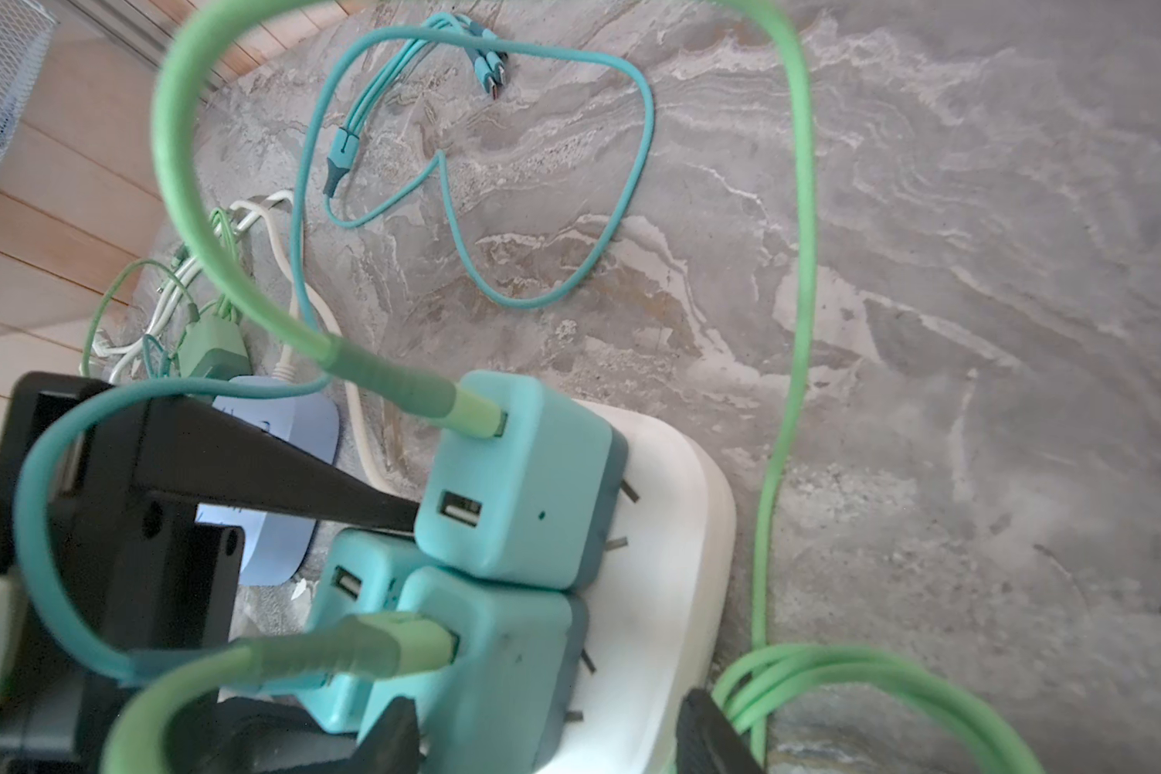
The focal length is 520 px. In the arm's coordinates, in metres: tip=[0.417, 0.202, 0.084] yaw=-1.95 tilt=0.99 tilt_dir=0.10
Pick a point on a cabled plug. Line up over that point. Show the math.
Cabled plug: at (496, 697)
Where the gripper would land: (620, 701)
Gap right in the image ≈ -0.009 m
Gap up in the image ≈ 0.003 m
Image right, in the arm's axes = (cos(yaw), sin(yaw)) = (cos(-1.95), sin(-1.95)) = (-0.370, -0.929)
Image up, in the arm's axes = (-sin(yaw), cos(yaw)) = (0.929, -0.370)
Move = gap right × image right + gap up × image up = -0.009 × (-0.370, -0.929) + 0.003 × (0.929, -0.370) = (0.006, 0.007) m
Target = tip + move = (0.417, 0.202) + (0.006, 0.007) = (0.423, 0.209) m
Length of the move = √(0.006² + 0.007²) = 0.009 m
Lined up before moving (within 0.02 m)? 0.009 < 0.02, so yes
